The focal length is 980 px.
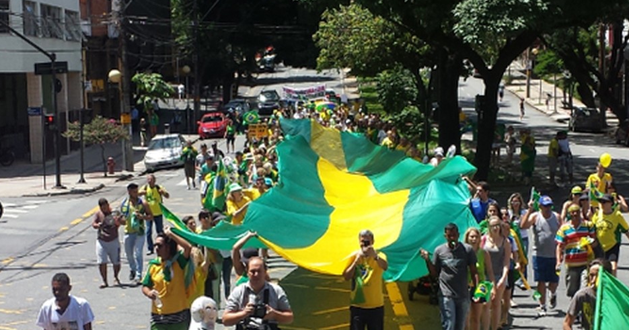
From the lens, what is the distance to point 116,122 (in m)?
40.9

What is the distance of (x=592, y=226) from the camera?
41.8 feet

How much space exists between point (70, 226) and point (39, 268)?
6.05 meters

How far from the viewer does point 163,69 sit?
7415 cm

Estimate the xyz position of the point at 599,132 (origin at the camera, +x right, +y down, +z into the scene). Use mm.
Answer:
(15956, -1809, 54385)

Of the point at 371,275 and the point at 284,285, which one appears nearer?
the point at 371,275

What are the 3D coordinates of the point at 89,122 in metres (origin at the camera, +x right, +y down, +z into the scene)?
(-9.89, -1.86, 43.00)

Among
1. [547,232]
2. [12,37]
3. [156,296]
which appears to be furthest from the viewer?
[12,37]

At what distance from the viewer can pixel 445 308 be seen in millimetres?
10598

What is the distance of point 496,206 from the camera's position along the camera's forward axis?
1260 centimetres

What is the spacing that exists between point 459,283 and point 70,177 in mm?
28522

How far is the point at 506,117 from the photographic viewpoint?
65461 mm

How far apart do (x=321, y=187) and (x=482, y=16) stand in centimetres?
751

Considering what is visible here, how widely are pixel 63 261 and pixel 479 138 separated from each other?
14107 mm

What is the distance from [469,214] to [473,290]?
1820mm

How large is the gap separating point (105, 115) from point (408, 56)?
77.9 ft

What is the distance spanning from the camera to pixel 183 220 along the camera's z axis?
42.9ft

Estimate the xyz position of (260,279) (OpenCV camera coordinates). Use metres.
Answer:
(-0.45, 0.96, 8.13)

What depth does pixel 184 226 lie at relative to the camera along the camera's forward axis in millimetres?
11655

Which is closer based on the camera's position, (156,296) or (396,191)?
(156,296)

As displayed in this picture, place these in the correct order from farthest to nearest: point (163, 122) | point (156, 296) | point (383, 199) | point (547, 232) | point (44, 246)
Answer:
point (163, 122), point (44, 246), point (383, 199), point (547, 232), point (156, 296)

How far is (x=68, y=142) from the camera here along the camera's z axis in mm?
46361

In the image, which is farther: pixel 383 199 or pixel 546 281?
pixel 383 199
